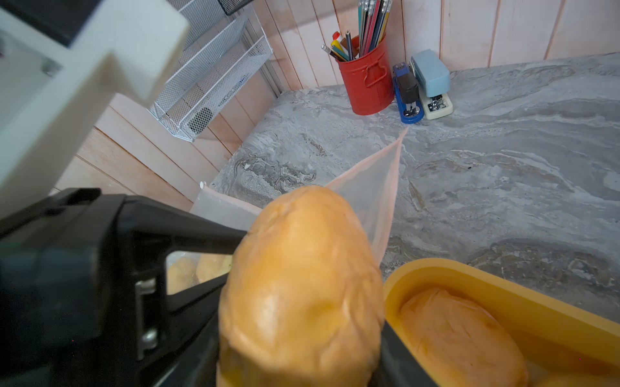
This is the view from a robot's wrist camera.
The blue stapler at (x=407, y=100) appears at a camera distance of 37.5cm.
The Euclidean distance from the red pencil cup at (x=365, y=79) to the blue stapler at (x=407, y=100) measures 8.8cm.
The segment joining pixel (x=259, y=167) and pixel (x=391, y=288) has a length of 42.1cm.
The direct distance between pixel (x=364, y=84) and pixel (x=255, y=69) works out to 31.5cm.
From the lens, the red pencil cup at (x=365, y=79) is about 41.2cm away.
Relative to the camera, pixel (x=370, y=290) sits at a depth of 7.3cm.
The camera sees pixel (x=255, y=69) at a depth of 58.4cm.
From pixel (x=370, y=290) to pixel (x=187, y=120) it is 53.1cm.
